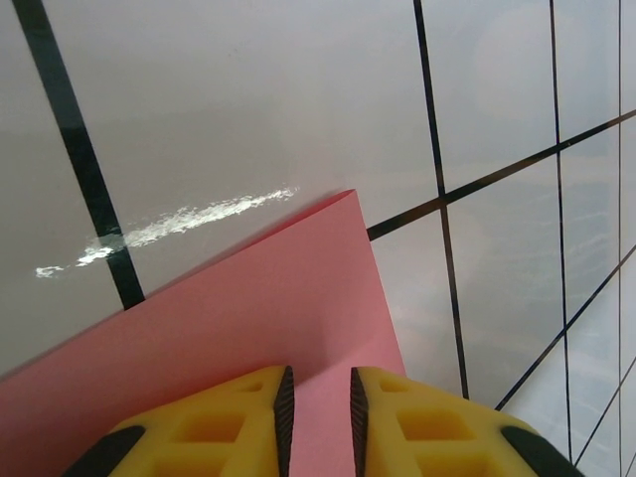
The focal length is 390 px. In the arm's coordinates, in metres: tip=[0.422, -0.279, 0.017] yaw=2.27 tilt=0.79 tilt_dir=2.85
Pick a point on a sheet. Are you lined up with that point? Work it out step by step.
Sheet: at (258, 298)
Spot straight below the gripper: (307, 376)
Offset right in the picture ≈ -0.014 m
Offset up in the picture ≈ 0.021 m
Picture right, in the arm's axes = (cos(yaw), sin(yaw)) = (cos(2.27), sin(2.27)) = (-0.644, 0.765)
Picture up, in the arm's axes = (-sin(yaw), cos(yaw)) = (-0.765, -0.644)
Move = offset right * picture right + offset up * picture up = -0.014 * (-0.644, 0.765) + 0.021 * (-0.765, -0.644) = (-0.007, -0.024) m
New position = tip + move = (0.422, -0.279) + (-0.007, -0.024) = (0.415, -0.303) m
Length of the move = sqrt((-0.007)^2 + (-0.024)^2) = 0.025 m
Lined up (within 0.02 m)? 0.025 >= 0.02, so no
